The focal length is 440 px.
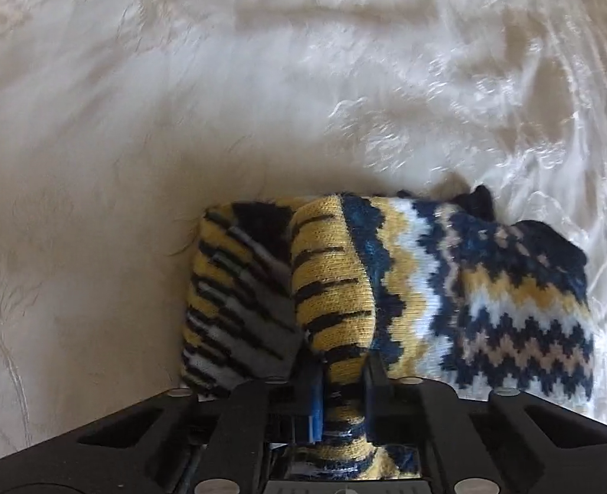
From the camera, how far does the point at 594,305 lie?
297mm

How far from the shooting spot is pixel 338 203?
0.547 feet

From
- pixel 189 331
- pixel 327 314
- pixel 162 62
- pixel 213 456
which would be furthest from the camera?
pixel 162 62

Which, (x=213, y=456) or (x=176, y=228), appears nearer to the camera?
(x=213, y=456)

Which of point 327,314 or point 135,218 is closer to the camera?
point 327,314

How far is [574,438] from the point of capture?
6.5 centimetres

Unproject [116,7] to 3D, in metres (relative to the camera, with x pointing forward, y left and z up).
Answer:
(0.180, 0.095, 0.118)

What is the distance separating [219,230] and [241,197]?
0.090 feet

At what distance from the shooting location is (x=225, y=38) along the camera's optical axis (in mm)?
203

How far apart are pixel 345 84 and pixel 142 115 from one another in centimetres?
11.5

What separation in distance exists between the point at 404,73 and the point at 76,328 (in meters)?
0.236

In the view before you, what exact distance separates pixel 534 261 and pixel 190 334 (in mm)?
175

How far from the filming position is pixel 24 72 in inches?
6.03

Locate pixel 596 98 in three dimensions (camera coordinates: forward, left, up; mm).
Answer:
(462, -382, 201)

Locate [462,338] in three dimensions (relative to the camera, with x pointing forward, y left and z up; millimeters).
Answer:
(177, -68, -39)

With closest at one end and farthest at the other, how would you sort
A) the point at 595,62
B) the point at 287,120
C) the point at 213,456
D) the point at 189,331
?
the point at 213,456, the point at 189,331, the point at 287,120, the point at 595,62

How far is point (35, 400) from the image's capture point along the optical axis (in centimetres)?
12.8

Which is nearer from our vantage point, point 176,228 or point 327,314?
point 327,314

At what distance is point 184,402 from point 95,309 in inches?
3.17

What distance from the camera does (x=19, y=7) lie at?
157mm

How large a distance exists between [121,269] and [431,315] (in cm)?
12.4

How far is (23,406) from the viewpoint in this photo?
12.5 cm

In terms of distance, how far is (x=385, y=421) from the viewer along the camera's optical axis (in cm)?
9.6
